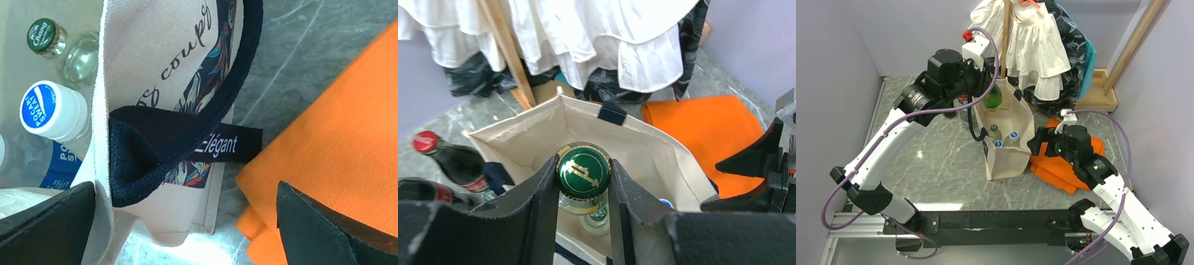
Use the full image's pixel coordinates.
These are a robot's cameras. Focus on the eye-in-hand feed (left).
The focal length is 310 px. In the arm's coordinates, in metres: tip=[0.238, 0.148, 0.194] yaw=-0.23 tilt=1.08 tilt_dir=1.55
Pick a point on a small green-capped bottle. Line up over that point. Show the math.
Small green-capped bottle: at (46, 35)
Where the gripper would land: (184, 190)
Gap right in the picture: about -0.121 m
Gap up in the picture: about 0.116 m
Picture right, in the arm's axes = (cos(yaw), sin(yaw)) = (cos(-0.23), sin(-0.23)) = (0.974, -0.228)
Picture up, in the arm's axes = (-sin(yaw), cos(yaw)) = (0.228, 0.974)
Move = gap right * picture right + gap up * picture up = -0.121 * (0.974, -0.228) + 0.116 * (0.228, 0.974) = (-0.091, 0.141) m
Goal = tip + move = (0.238, 0.148) + (-0.091, 0.141) = (0.147, 0.289) m
Length of the move = sqrt((-0.091)^2 + 0.141^2) = 0.168 m
Already lined up (within 0.02 m)? 0.168 >= 0.02, so no
